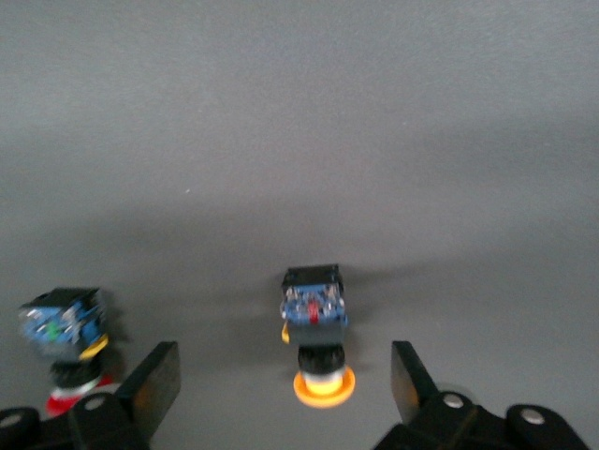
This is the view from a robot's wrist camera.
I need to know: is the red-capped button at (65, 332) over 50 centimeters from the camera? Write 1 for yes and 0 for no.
0

